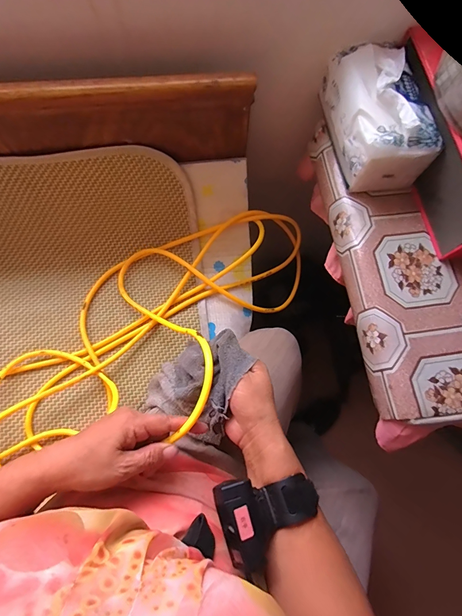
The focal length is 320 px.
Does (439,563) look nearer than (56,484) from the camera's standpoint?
No

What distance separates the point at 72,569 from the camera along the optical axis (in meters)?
0.195

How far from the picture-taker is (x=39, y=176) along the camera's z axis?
18.26 inches

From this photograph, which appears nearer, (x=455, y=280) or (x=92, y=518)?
(x=92, y=518)

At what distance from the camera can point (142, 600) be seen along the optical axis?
0.615ft

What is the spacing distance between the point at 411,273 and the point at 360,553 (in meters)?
0.391

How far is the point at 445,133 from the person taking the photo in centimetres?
36.5

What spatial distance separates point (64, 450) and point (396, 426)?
1.127ft

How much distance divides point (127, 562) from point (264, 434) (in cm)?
15.6

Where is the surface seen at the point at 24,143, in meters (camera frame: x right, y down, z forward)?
(-0.274, -0.218, 0.428)

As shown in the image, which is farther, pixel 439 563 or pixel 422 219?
pixel 439 563

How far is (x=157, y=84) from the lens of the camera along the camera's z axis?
1.232 ft

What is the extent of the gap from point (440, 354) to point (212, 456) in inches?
11.18

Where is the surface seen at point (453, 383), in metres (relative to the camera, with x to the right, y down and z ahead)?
(0.244, 0.083, 0.352)

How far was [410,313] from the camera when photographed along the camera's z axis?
1.232 ft

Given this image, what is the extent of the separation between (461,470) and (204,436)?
102.7 cm

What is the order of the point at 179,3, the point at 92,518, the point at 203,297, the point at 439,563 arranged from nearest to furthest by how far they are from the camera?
1. the point at 92,518
2. the point at 179,3
3. the point at 203,297
4. the point at 439,563

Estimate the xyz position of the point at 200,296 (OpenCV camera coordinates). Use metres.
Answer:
(-0.050, -0.019, 0.531)

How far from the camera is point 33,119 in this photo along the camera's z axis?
0.396m

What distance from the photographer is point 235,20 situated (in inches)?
15.18

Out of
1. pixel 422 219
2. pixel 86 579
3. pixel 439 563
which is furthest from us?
pixel 439 563

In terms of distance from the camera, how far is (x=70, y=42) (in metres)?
0.404

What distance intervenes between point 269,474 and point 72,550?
0.567 feet
